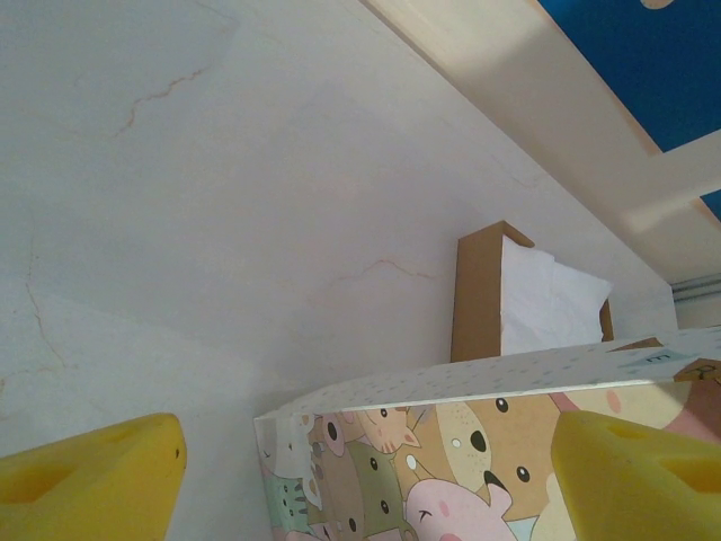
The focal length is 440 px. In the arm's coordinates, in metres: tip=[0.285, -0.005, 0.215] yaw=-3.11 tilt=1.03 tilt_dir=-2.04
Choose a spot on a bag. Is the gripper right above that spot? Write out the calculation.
Bag: pixel (451, 452)
Going straight down, the gripper lands at: (137, 451)
Error right in the picture ≈ 0.070 m
Error up in the picture ≈ -0.002 m
Picture right, in the arm's axes = (cos(yaw), sin(yaw)) = (cos(-3.11), sin(-3.11)) = (-1.000, -0.032)
Picture up, in the arm's axes = (-sin(yaw), cos(yaw)) = (0.032, -1.000)
Move = error right × picture right + error up × picture up = 0.070 × (-1.000, -0.032) + (-0.002) × (0.032, -1.000) = (-0.070, 0.000) m
Goal = tip + move = (0.285, -0.005) + (-0.070, 0.000) = (0.215, -0.005) m
Length of the move = √((-0.070)² + 0.000²) = 0.070 m
Lined up (within 0.02 m)? 0.070 ≥ 0.02, so no
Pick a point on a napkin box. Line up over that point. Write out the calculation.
Napkin box: pixel (541, 310)
Going straight down, the gripper lands at: (137, 451)
Error right in the picture ≈ 0.349 m
Error up in the picture ≈ 0.134 m
Picture right, in the arm's axes = (cos(yaw), sin(yaw)) = (cos(-3.11), sin(-3.11)) = (-1.000, -0.032)
Picture up, in the arm's axes = (-sin(yaw), cos(yaw)) = (0.032, -1.000)
Move = error right × picture right + error up × picture up = 0.349 × (-1.000, -0.032) + 0.134 × (0.032, -1.000) = (-0.345, -0.145) m
Goal = tip + move = (0.285, -0.005) + (-0.345, -0.145) = (-0.060, -0.150) m
Length of the move = √((-0.345)² + (-0.145)²) = 0.374 m
Already lined up (within 0.02 m)? 0.374 ≥ 0.02, so no
